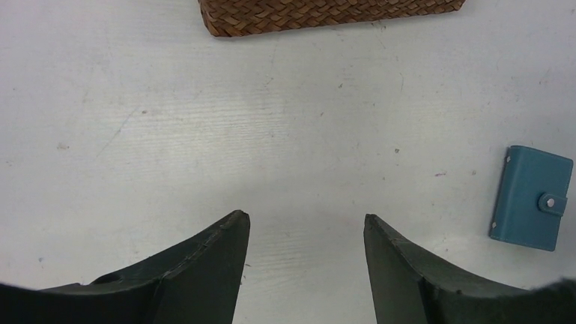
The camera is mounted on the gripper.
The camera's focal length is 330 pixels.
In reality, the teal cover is 0.076 metres wide.
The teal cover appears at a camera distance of 0.344 metres.
